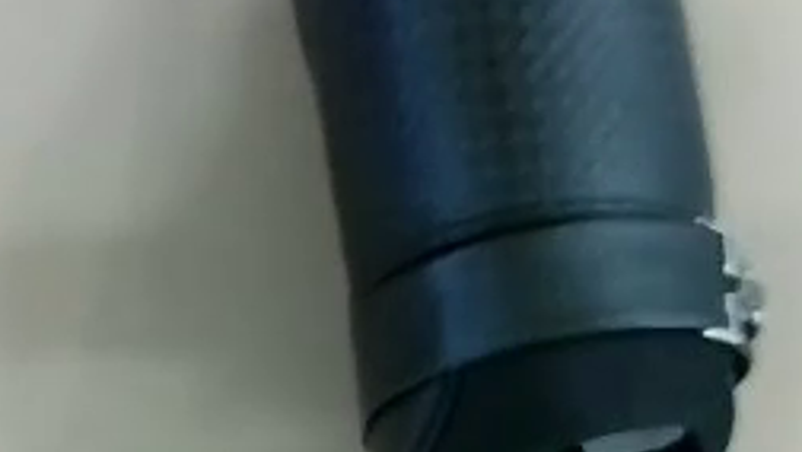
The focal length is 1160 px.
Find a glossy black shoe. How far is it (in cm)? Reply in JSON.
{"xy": [552, 313], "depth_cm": 19.8}
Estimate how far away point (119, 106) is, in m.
0.264
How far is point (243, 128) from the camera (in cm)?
26.9
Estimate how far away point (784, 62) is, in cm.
27.2
